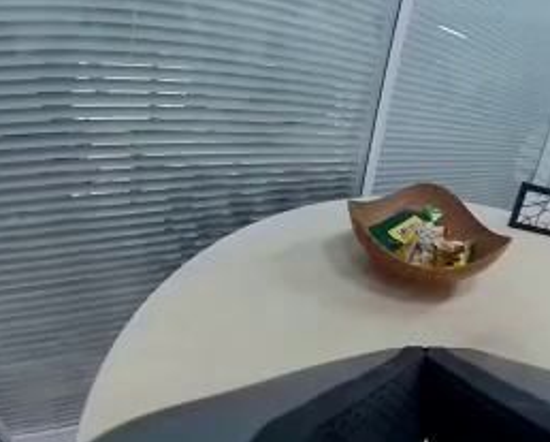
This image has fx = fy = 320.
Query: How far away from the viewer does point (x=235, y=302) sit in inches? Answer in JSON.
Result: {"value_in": 15.3}
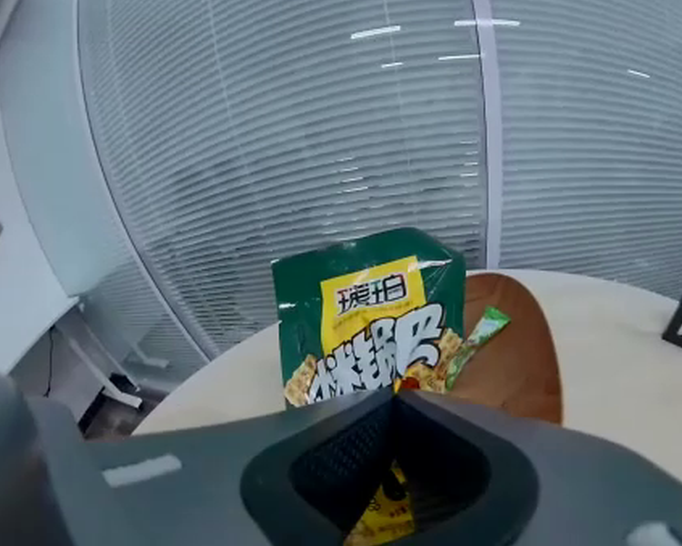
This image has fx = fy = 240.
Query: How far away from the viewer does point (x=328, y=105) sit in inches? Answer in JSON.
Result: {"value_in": 17.3}
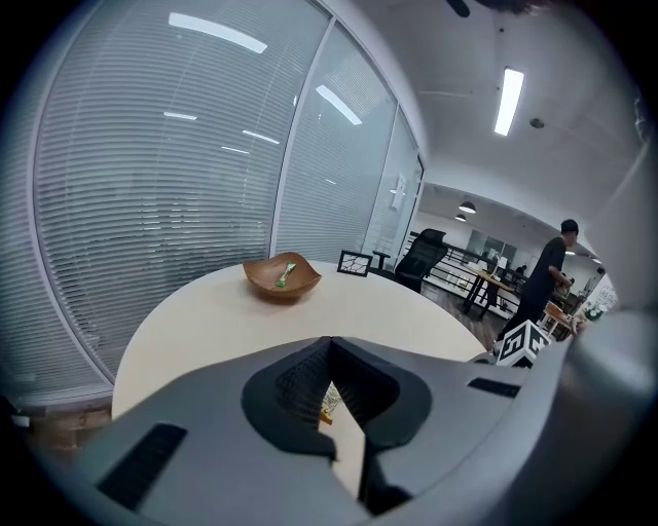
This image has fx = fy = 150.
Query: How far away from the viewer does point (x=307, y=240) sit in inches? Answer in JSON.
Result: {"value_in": 39.9}
